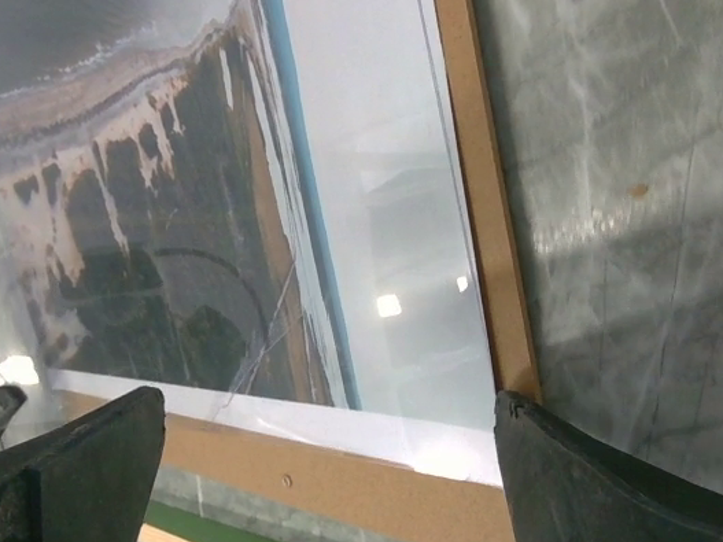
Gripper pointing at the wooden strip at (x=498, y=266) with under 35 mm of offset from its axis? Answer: no
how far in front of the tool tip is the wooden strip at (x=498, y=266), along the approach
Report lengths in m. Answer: 0.024 m
